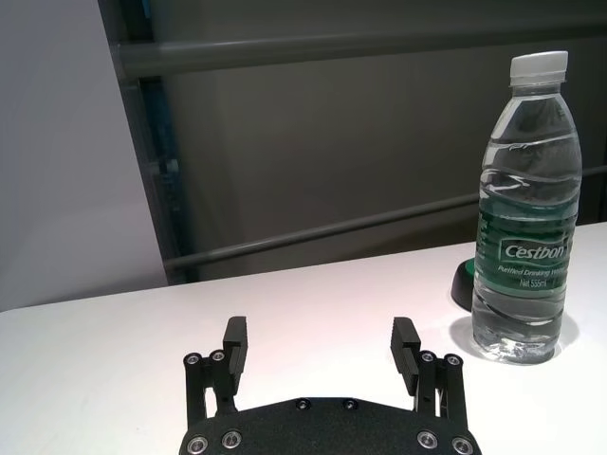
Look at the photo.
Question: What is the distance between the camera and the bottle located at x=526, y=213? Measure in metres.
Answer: 0.255 m.

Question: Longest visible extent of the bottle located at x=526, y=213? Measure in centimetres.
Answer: 22.7 cm.

